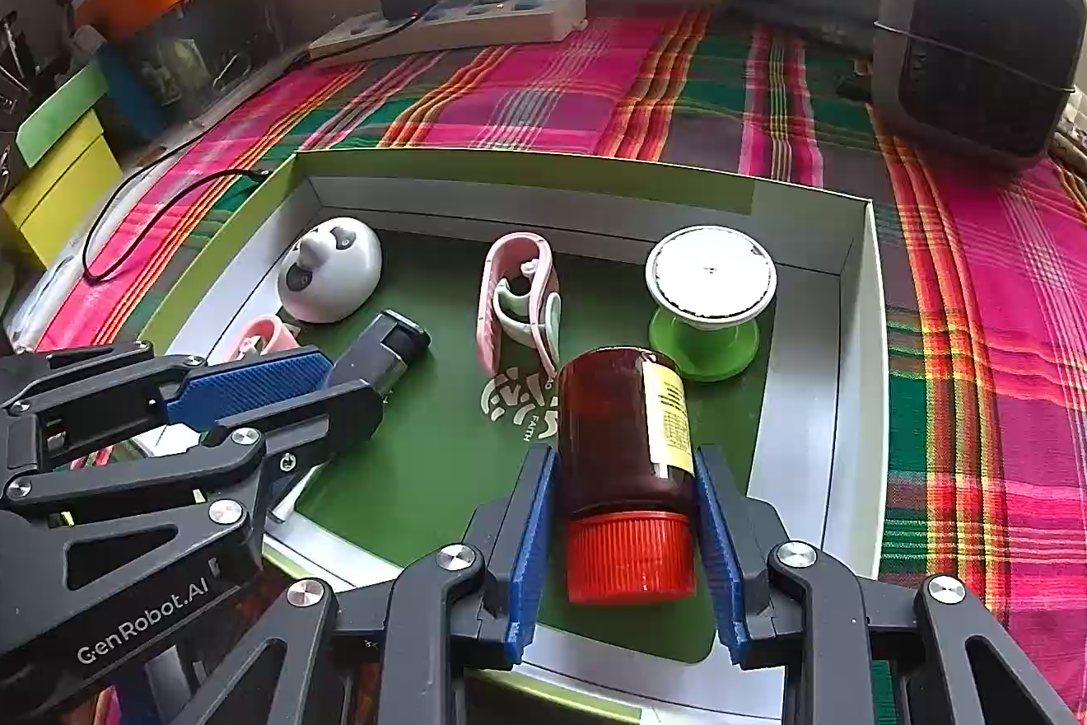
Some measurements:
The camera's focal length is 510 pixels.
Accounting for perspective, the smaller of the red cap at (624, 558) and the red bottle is the red cap.
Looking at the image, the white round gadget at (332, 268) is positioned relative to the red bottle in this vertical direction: up.
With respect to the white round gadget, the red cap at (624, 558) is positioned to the right in the frame.
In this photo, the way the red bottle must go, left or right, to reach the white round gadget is left.
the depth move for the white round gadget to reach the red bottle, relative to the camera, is closer
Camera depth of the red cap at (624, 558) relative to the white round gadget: closer.
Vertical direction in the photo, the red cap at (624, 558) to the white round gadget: up.
